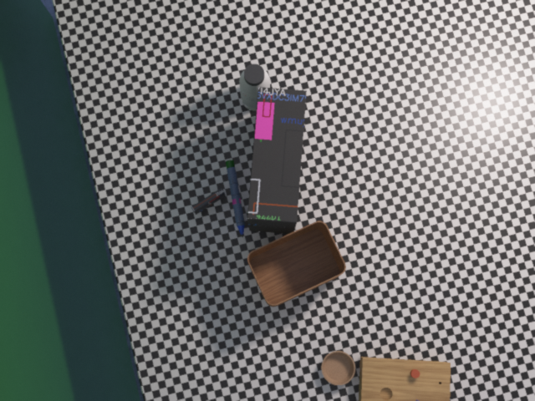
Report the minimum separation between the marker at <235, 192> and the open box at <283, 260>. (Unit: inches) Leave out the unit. 1.3
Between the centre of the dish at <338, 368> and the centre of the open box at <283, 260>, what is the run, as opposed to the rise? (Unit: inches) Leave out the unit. 6.5
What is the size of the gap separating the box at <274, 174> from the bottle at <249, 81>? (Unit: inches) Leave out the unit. 0.2
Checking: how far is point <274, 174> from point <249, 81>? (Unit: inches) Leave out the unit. 5.8
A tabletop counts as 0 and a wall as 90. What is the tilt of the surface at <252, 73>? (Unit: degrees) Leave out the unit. 0
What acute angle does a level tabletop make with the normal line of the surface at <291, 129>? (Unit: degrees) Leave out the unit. 90
